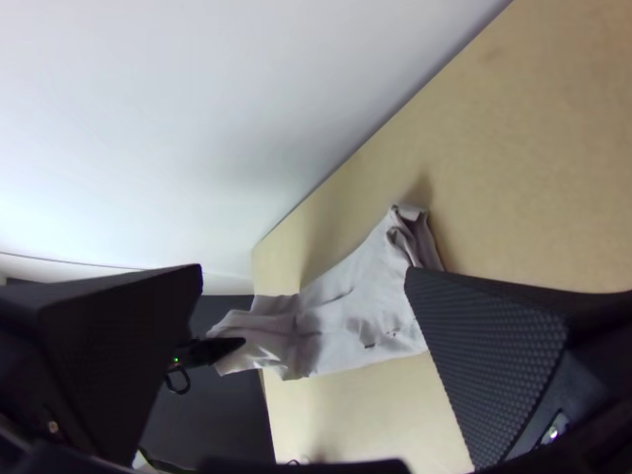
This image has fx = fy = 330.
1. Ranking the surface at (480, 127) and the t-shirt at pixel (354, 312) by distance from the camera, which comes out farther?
the t-shirt at pixel (354, 312)
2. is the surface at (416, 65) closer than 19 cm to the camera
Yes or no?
no
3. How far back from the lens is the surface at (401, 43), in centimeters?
36.5 cm
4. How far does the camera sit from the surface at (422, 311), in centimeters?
9.7 cm
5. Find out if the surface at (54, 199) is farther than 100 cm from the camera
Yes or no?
no
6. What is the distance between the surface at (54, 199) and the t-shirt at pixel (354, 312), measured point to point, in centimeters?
72.7 cm
